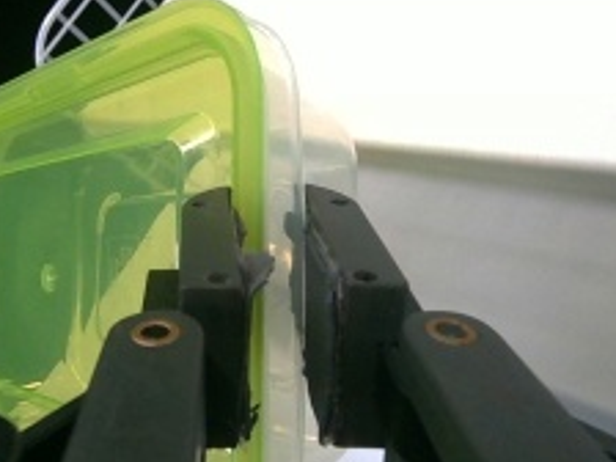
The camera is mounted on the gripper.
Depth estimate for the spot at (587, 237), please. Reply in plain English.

The spot at (587, 237) is at a depth of 33.7 centimetres.

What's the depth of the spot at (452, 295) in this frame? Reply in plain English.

From the look of it, the spot at (452, 295) is 36.2 centimetres from the camera.

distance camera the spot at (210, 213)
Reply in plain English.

Looking through the camera, the spot at (210, 213) is about 10.1 centimetres away.

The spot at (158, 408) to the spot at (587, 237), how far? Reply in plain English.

The spot at (158, 408) and the spot at (587, 237) are 32.0 centimetres apart.

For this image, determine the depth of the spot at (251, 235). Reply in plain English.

Along the camera's viewing axis, the spot at (251, 235) is 10.2 centimetres out.

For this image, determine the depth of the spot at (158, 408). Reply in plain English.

The spot at (158, 408) has a depth from the camera of 6.0 centimetres.

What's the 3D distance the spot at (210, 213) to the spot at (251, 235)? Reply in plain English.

The distance from the spot at (210, 213) to the spot at (251, 235) is 0.8 centimetres.

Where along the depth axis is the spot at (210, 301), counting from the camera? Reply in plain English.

The z-distance from the camera to the spot at (210, 301) is 7.9 centimetres.

